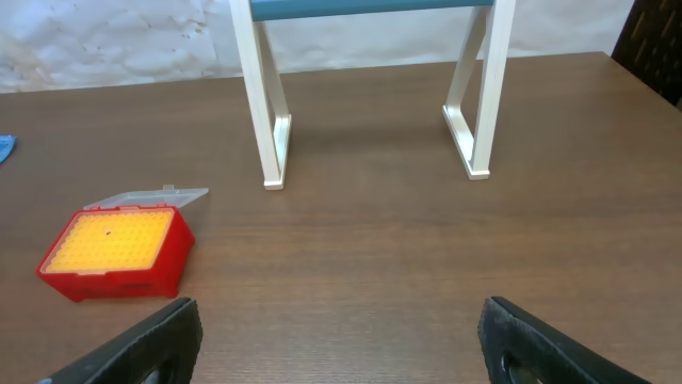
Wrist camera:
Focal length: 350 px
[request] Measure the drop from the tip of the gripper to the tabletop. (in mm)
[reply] 250 mm
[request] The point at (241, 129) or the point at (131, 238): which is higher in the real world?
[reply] the point at (131, 238)
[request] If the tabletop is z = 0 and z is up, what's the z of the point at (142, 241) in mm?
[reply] 59 mm
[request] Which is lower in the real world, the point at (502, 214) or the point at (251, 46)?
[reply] the point at (502, 214)
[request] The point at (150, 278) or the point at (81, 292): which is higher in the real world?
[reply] the point at (150, 278)
